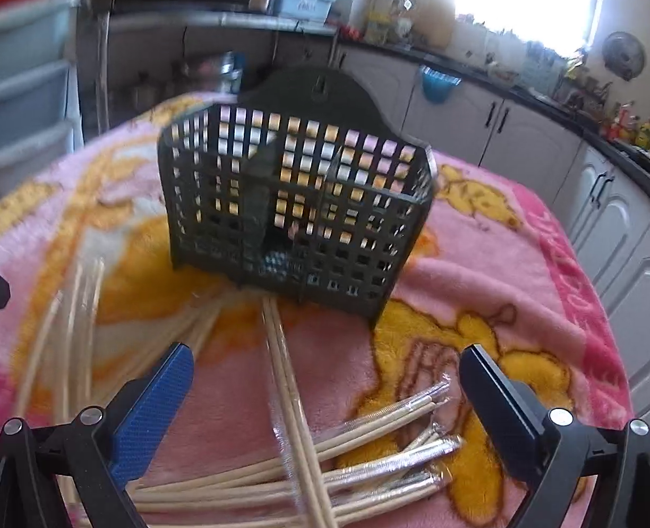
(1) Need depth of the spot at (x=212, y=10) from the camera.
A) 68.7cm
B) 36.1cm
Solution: A
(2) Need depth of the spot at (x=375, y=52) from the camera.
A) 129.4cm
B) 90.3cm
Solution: A
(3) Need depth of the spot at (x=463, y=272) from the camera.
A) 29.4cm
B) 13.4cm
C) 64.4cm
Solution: A
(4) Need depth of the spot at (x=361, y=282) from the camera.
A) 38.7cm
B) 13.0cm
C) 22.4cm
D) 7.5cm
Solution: C
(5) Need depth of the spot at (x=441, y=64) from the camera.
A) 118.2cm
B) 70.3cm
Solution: A
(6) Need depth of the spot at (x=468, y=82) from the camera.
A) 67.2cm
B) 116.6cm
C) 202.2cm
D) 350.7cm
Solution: B
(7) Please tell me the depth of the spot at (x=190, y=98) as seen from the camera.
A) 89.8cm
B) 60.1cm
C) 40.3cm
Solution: B
